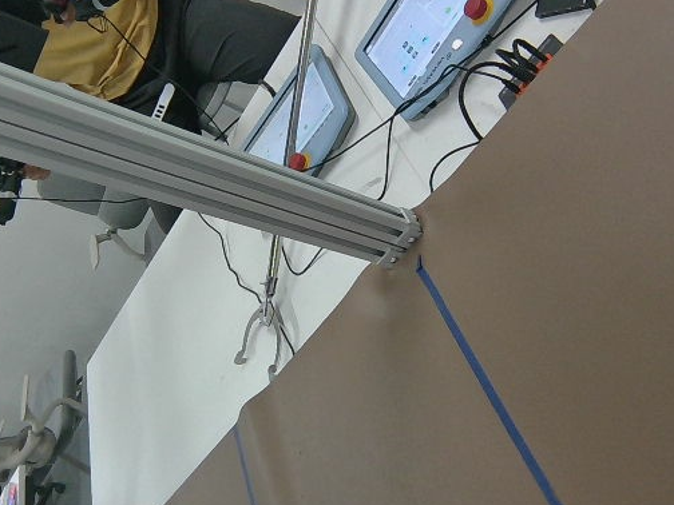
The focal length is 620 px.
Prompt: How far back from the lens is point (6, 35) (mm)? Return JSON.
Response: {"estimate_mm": 992}

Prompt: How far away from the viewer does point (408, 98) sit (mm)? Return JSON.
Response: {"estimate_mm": 872}

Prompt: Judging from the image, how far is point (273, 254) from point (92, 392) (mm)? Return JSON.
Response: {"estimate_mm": 920}

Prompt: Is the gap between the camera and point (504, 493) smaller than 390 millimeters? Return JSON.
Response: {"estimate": false}

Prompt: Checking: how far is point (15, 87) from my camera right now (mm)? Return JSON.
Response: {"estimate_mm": 428}

